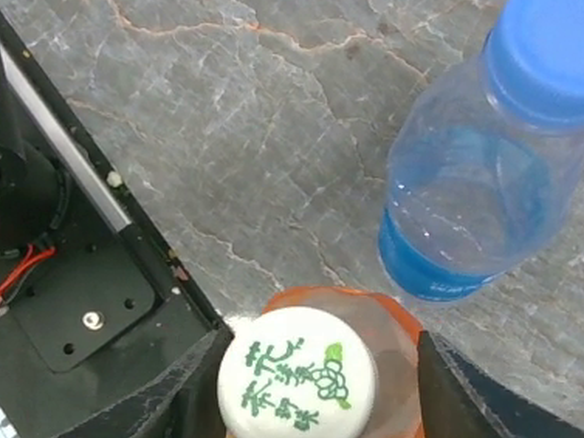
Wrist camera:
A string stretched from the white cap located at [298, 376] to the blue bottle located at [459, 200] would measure 9.1 centimeters.
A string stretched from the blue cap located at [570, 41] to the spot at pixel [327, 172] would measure 23.4 centimeters.
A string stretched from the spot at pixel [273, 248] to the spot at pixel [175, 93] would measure 11.5 centimeters.
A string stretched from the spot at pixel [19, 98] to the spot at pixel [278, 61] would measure 16.2 centimeters.
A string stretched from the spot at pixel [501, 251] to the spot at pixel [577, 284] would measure 15.9 centimeters.
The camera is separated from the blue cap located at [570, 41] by 12.6 centimeters.
